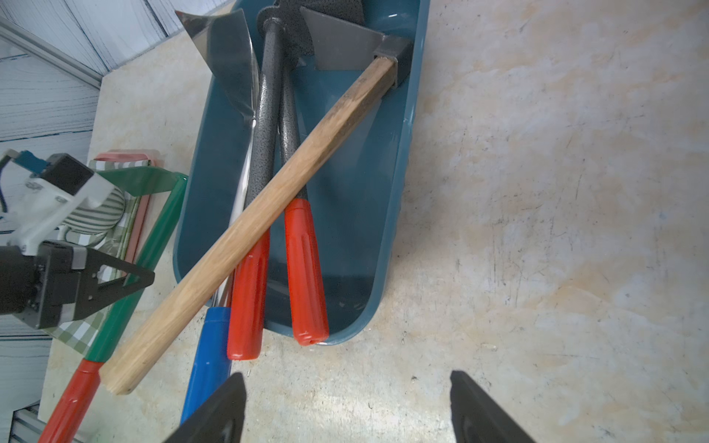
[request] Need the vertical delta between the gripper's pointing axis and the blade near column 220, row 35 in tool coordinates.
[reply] Up by 5.6 inches.
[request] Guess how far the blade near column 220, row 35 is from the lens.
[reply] Around 9.6 inches.
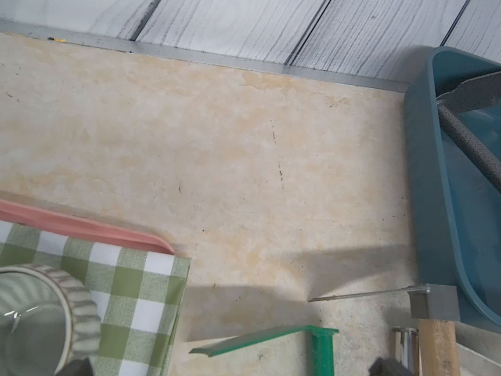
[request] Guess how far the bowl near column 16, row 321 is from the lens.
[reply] Around 9.6 inches.
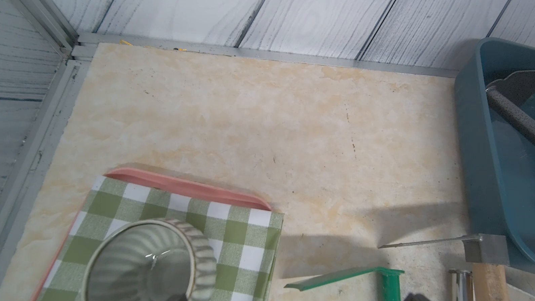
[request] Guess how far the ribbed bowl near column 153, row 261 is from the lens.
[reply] Around 9.7 inches.
